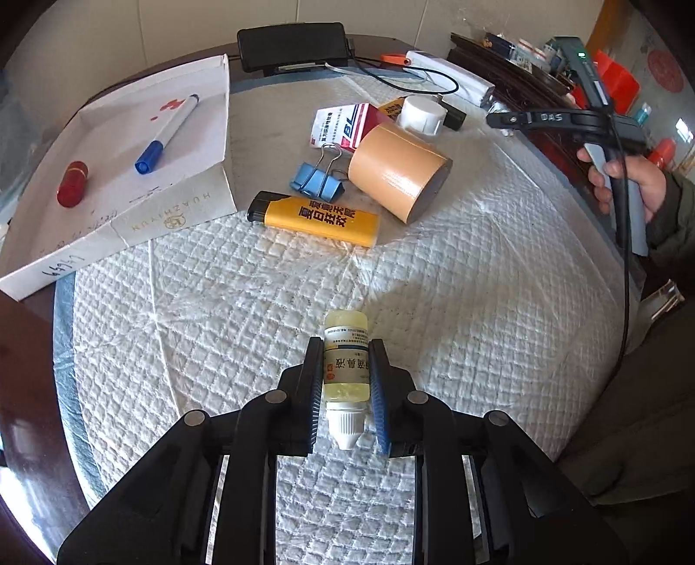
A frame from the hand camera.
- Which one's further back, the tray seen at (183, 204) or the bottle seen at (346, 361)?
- The tray is deeper.
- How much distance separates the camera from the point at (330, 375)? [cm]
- I'd estimate 10.3 cm.
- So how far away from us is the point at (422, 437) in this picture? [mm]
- About 61 mm.
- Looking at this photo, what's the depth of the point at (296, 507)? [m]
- 0.091 m or so.
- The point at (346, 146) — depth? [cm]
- I'd say 15.3 cm.
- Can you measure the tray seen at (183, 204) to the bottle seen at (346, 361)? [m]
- 0.125 m or so.
